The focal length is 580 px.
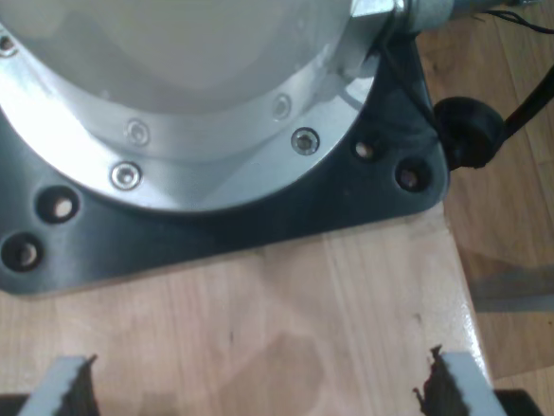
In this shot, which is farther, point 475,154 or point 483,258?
point 483,258

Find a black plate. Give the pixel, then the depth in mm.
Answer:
[207,229], 179 mm

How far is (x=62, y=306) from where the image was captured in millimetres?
176

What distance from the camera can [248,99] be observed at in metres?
0.134

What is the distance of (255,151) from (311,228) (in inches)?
1.20

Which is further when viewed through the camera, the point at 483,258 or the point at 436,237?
the point at 483,258

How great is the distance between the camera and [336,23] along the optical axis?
13.4 cm

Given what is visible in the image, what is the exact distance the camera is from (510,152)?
38.64 inches

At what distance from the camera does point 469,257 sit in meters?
0.944

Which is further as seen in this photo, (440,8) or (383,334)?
(383,334)

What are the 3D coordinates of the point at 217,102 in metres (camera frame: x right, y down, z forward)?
(-0.013, -0.023, 0.128)

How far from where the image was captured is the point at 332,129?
17.7cm

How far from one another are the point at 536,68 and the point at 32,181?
1043 millimetres

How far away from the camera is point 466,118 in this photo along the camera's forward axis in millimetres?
186

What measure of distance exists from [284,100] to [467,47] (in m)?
0.973

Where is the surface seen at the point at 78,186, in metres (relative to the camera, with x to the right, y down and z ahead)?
(-0.060, -0.007, 0.175)

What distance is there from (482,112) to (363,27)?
0.058 m

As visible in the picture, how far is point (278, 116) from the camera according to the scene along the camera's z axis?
16.2cm
